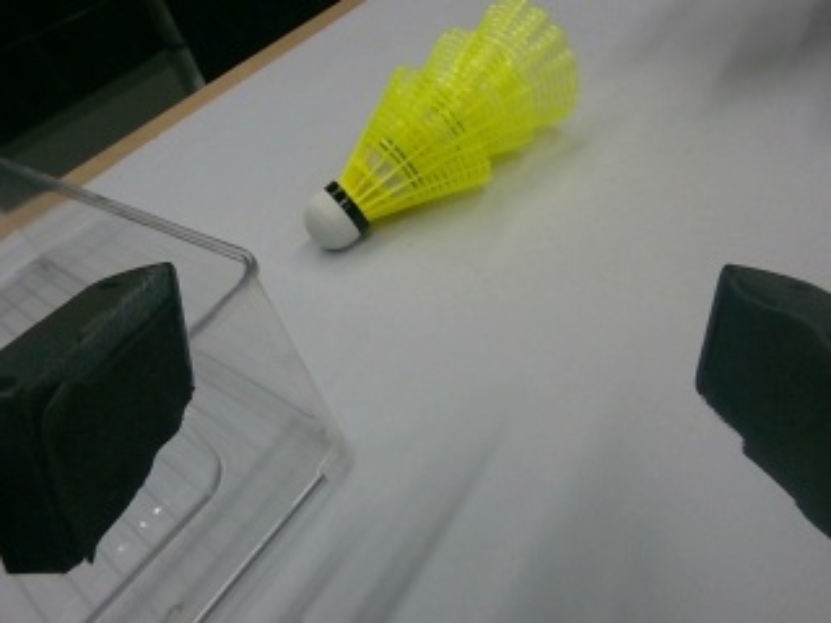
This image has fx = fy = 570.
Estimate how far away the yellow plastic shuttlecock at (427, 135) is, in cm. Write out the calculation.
Physical size ≈ 14.9 cm
Opposite edges: (307, 226), (562, 35)
Size in pixels = √((562 - 307)² + (226 - 35)²) = 319 px
Depth = focal length × physical size / size in pixels = 570 × 14.9 / 319 = 26.6 cm
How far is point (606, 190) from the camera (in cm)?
24.9
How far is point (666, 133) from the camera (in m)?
0.27
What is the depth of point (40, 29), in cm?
144.6
